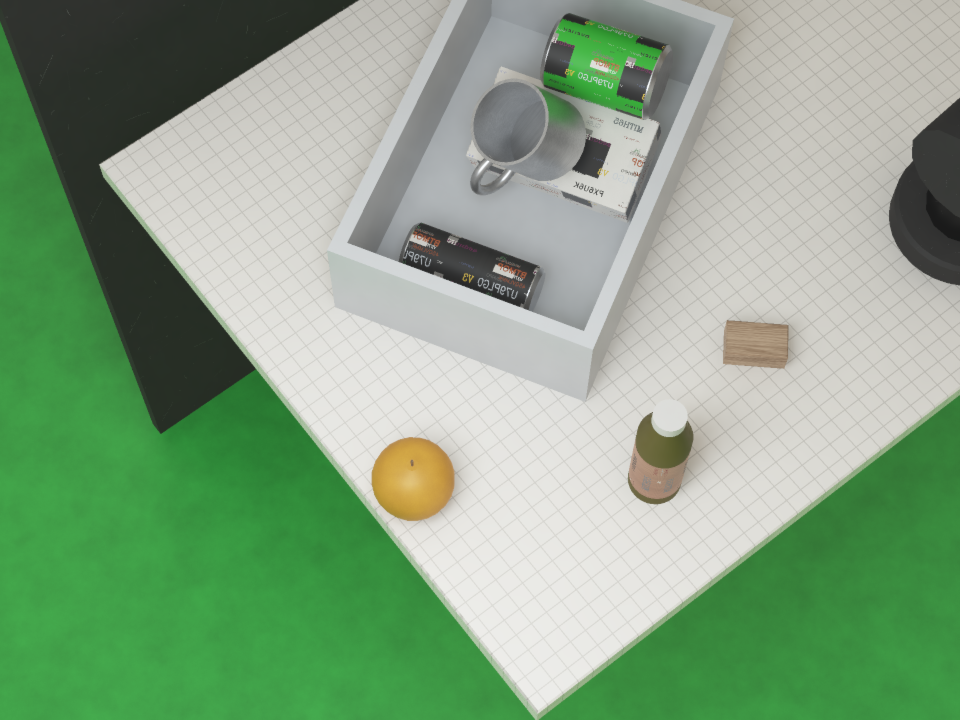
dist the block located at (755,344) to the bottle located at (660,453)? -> roughly 0.20 m
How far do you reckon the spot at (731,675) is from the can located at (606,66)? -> Approximately 1.12 m.
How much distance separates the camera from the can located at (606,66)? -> That's 1.85 m.
